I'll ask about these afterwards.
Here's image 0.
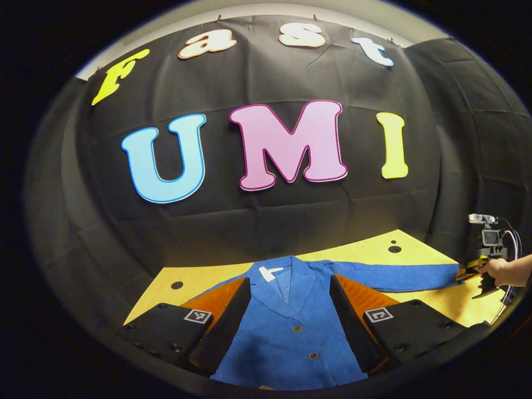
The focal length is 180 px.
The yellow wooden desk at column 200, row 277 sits 568 mm from the camera.
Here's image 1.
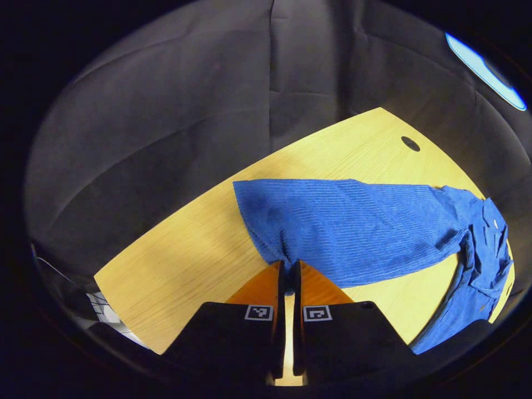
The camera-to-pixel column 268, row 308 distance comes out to 70 mm.
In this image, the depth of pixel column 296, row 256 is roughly 149 mm.
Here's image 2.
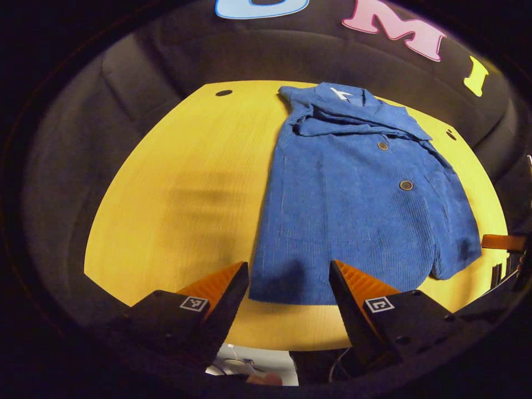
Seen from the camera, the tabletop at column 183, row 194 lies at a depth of 261 mm.
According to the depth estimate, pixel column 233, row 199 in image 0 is 558 mm from the camera.
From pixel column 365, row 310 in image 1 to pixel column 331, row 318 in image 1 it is 18 mm.
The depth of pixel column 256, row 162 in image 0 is 519 mm.
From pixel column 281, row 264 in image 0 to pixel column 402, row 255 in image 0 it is 445 mm.
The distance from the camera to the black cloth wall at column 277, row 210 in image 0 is 581 mm.
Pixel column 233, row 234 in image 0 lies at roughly 607 mm from the camera.
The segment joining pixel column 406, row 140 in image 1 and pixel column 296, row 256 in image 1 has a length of 375 mm.
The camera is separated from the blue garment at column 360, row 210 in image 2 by 217 mm.
